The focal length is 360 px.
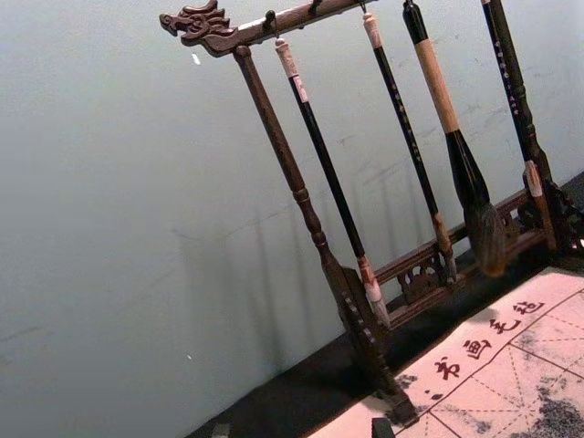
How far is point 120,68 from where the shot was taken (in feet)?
1.096

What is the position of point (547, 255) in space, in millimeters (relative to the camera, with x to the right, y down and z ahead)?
(223, 36, 312)

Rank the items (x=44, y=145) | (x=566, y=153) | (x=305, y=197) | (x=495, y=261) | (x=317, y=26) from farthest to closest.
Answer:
(x=566, y=153) → (x=317, y=26) → (x=44, y=145) → (x=495, y=261) → (x=305, y=197)

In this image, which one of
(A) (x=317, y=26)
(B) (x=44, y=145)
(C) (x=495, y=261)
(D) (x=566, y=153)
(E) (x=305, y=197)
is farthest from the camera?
(D) (x=566, y=153)

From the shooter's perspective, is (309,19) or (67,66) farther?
(67,66)

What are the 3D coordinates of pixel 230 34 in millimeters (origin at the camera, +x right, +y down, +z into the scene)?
(-43, -122, 243)

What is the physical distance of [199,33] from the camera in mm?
241

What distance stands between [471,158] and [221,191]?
0.234 meters

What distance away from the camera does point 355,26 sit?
399mm

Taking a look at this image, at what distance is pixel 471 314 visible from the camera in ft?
0.928

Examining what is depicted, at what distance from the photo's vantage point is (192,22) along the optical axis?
24.2cm

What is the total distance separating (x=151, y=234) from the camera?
13.96 inches

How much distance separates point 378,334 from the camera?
27.2cm

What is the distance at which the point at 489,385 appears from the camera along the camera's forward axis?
21.9 centimetres

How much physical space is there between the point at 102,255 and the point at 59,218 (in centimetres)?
5.0

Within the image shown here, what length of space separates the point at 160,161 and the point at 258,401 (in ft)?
0.785

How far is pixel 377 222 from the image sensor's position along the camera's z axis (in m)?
0.426

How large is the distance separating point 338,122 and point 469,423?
0.303 m

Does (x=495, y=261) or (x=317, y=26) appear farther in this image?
(x=317, y=26)

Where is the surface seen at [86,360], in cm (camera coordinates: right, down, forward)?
(-20.1, 14.3, 34.6)

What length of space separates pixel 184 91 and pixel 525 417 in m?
0.364

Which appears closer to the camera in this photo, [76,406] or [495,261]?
[495,261]

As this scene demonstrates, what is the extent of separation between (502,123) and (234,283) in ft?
1.313
